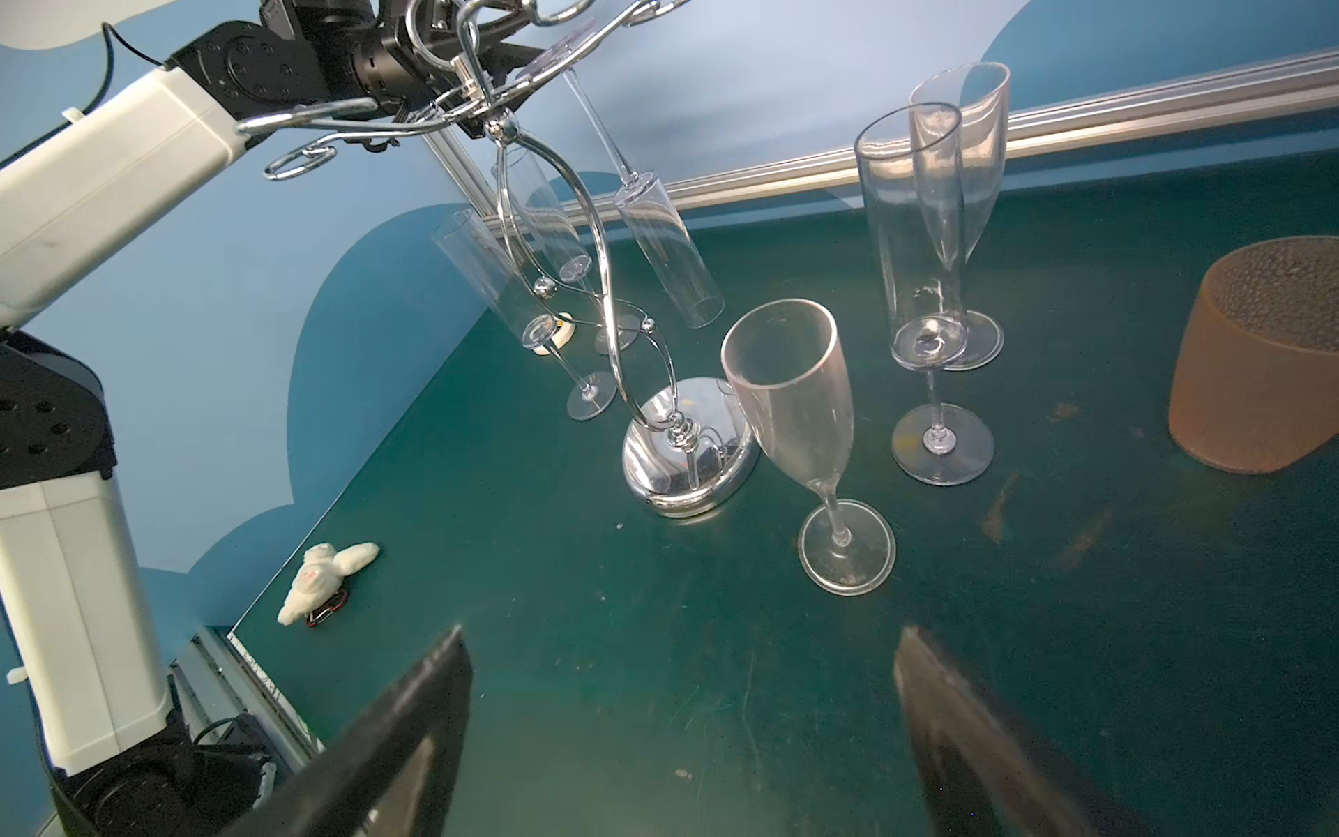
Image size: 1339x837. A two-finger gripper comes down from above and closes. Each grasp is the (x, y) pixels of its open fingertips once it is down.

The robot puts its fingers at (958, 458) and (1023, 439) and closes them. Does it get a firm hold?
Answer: No

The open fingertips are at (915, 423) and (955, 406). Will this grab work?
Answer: Yes

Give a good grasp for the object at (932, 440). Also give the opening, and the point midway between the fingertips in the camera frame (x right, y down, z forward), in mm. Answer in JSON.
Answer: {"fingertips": [[906, 424], [964, 406]], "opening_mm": 42, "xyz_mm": [200, 24, 359]}

